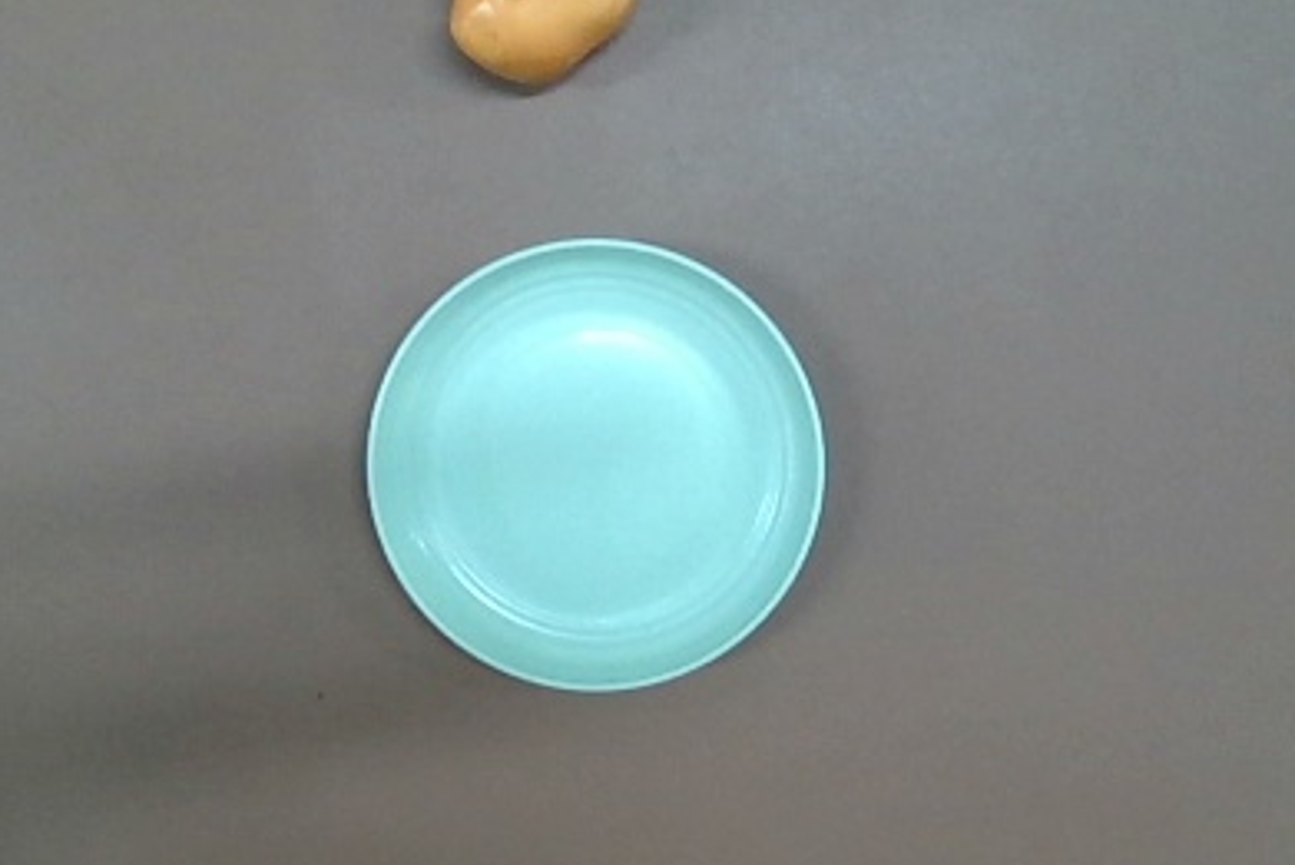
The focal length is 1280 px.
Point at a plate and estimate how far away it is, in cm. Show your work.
Pixel: (594, 462)
Edges: (369, 465), (823, 465)
Size in the image = 823 - 369 = 454 px
True size ≈ 19.7 cm
Depth = focal length * true size / size in the image = 1280 * 19.7 / 454 = 55.5 cm
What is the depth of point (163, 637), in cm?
59.0
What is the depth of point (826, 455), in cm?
57.5
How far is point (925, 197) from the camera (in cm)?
55.3
